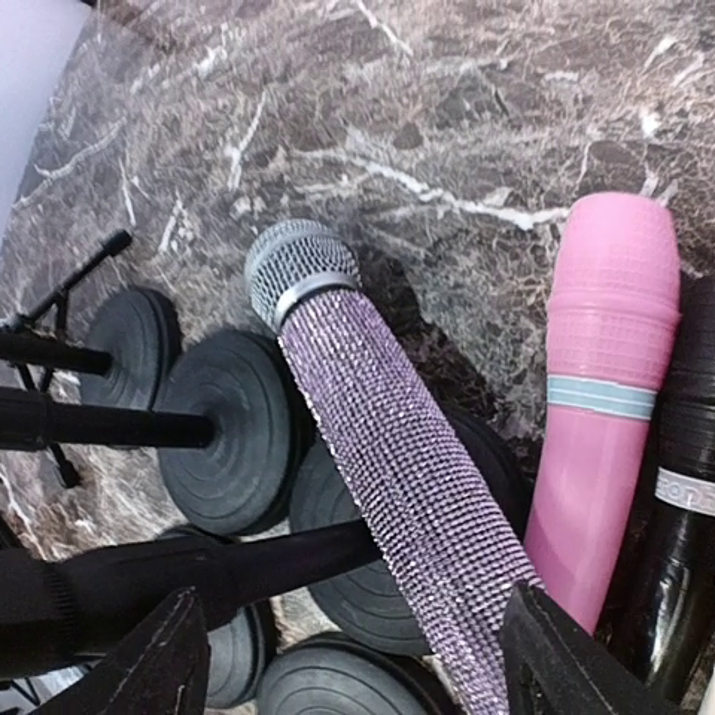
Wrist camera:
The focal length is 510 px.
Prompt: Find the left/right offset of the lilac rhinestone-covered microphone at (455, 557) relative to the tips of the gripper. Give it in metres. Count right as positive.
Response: 0.027

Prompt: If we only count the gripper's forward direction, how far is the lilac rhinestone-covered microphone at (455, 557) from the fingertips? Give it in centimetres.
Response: 3.4

